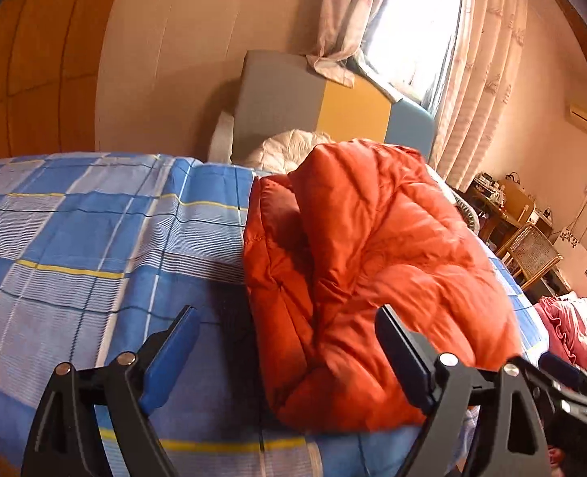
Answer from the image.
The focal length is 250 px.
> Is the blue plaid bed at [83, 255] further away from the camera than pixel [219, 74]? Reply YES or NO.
NO
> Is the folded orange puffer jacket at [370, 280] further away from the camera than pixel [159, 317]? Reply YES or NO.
NO
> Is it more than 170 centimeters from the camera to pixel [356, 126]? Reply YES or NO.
NO
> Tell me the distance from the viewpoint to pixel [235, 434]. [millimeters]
approximately 130 millimeters
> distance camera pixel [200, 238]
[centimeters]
approximately 28.0 centimeters
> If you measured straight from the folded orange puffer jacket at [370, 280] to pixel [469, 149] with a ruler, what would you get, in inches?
approximately 70.1 inches
